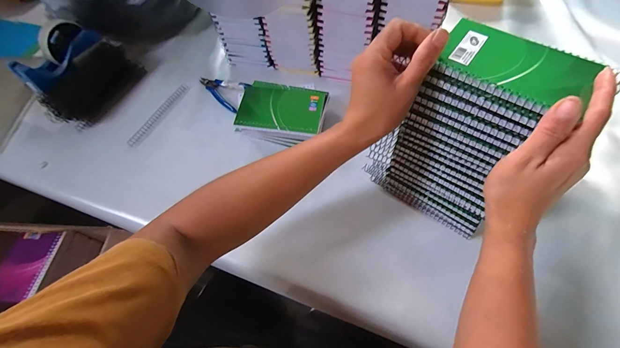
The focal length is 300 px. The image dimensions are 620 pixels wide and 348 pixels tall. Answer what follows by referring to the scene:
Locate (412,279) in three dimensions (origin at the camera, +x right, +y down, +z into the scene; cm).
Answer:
(13.5, 14.0, 39.2)

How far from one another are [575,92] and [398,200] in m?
0.236

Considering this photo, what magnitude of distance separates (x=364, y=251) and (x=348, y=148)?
0.180 m

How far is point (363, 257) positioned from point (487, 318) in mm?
173

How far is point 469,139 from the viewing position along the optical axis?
0.296 meters

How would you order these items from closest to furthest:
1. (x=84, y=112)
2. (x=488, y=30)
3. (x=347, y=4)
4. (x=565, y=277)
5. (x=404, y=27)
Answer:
1. (x=404, y=27)
2. (x=488, y=30)
3. (x=565, y=277)
4. (x=347, y=4)
5. (x=84, y=112)

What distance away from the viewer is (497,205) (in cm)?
25.7

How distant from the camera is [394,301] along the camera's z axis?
1.271 ft

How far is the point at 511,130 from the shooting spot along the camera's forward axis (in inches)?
10.55

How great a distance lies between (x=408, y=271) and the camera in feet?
1.302

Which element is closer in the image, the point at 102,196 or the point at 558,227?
the point at 558,227

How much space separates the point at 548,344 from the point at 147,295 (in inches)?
17.63

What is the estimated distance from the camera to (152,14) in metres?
0.594

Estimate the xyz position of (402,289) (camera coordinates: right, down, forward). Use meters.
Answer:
(0.121, 0.152, 0.391)

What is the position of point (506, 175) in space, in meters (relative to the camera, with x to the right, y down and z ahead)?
(0.163, 0.001, 0.247)

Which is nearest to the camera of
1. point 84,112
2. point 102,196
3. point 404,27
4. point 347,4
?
point 404,27

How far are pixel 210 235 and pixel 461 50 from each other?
11.77 inches

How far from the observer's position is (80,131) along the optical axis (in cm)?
53.7

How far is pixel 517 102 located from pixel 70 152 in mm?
644

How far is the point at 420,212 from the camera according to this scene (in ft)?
1.386

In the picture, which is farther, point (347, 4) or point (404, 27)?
point (347, 4)

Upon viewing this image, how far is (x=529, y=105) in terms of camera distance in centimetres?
24.5

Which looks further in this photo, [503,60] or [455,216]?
[455,216]
